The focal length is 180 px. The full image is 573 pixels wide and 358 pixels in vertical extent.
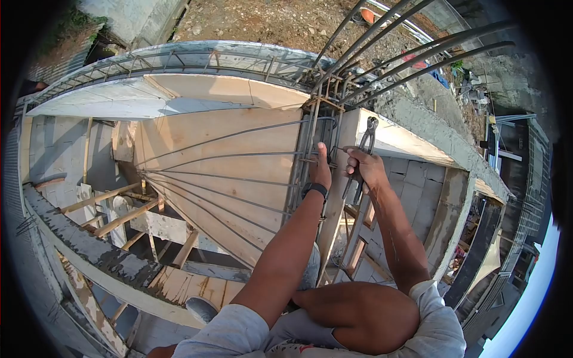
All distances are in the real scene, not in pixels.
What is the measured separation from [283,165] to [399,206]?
41.6 cm

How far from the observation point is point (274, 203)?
26.89 inches

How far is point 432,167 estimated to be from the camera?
2.898 feet

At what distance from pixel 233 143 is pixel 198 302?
67.4 cm

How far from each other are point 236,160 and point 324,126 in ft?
1.313

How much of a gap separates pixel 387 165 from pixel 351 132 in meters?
1.105

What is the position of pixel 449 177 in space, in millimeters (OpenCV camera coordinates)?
(936, -31, 742)

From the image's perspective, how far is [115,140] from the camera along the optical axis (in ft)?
6.552

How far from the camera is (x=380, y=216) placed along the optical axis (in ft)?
1.195

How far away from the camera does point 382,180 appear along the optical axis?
0.356 m

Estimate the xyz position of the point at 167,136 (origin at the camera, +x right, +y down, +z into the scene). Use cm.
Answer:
(-95.3, -36.8, 121.3)

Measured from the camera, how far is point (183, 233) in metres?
1.650

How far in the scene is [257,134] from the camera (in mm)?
720

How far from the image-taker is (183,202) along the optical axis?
1.087 meters

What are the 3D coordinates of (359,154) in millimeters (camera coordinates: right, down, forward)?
(165, -65, 394)

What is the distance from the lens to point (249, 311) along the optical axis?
21.6 centimetres
